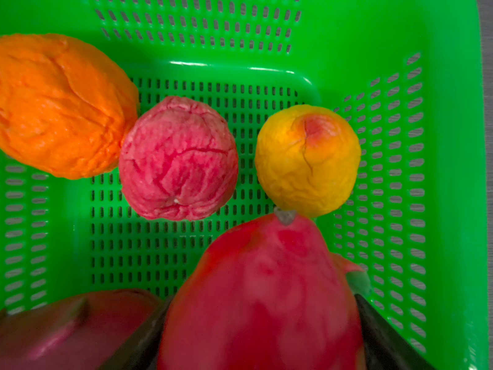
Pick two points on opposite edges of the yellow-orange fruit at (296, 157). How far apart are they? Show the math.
True span ≈ 6.1 cm
Edges: (256, 148), (357, 172)
Span in pixels = √((357 - 256)² + (172 - 148)²) = 104 px
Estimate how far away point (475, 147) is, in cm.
8.9
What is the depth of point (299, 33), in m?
0.15
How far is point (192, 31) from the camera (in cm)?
14.5
